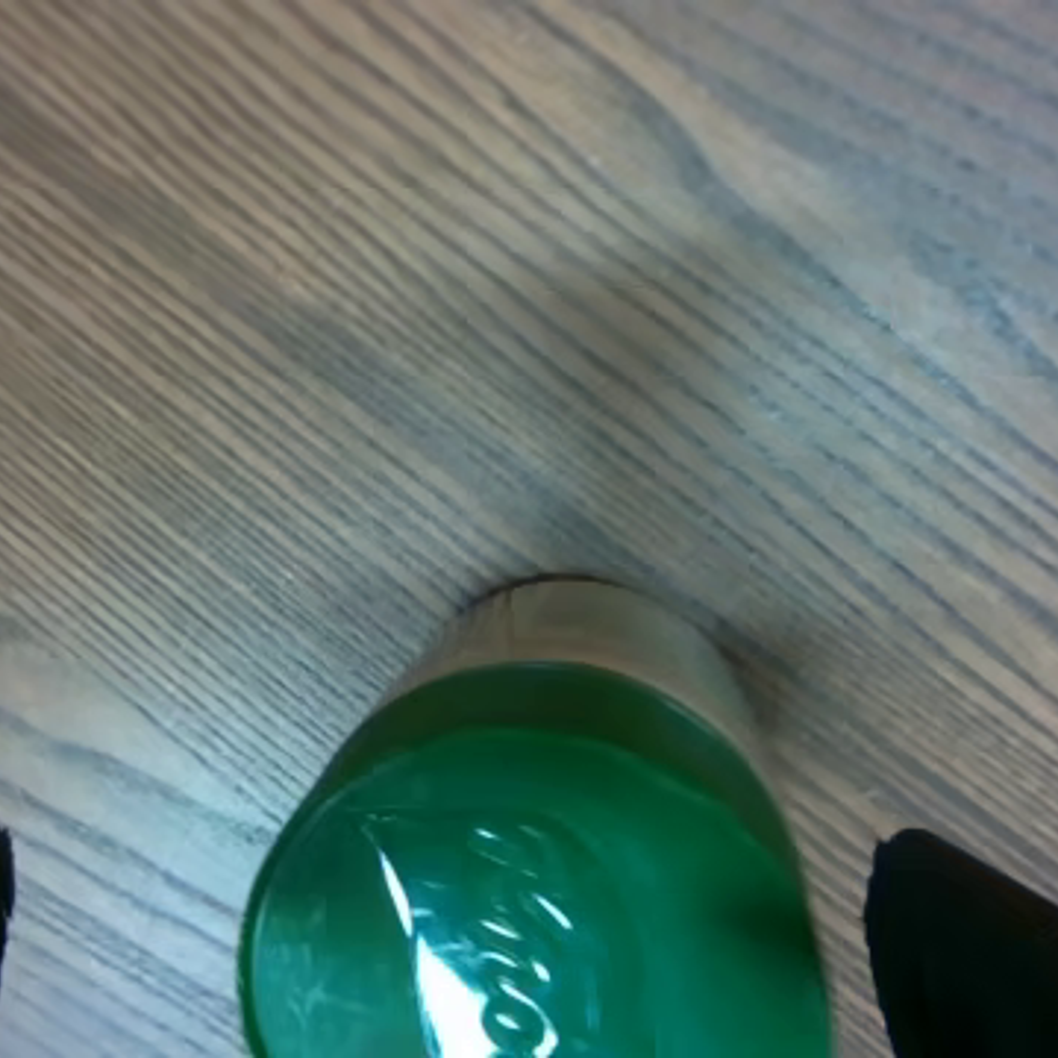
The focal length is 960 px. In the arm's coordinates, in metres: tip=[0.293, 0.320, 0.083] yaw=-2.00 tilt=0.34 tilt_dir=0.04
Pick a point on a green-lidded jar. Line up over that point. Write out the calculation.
Green-lidded jar: pixel (530, 897)
Spot straight below the gripper: (457, 875)
Error right in the picture ≈ 0.007 m
Error up in the picture ≈ -0.001 m
Picture right, in the arm's axes = (cos(yaw), sin(yaw)) = (cos(-2.00), sin(-2.00)) = (-0.416, -0.909)
Picture up, in the arm's axes = (-sin(yaw), cos(yaw)) = (0.909, -0.416)
Move = error right · picture right + error up · picture up = 0.007 · (-0.416, -0.909) + (-0.001) · (0.909, -0.416) = (-0.004, -0.006) m
Target = tip + move = (0.293, 0.320) + (-0.004, -0.006) = (0.289, 0.314) m
Length of the move = √((-0.004)² + (-0.006)²) = 0.007 m
Already lined up (within 0.02 m)? 0.007 < 0.02, so yes
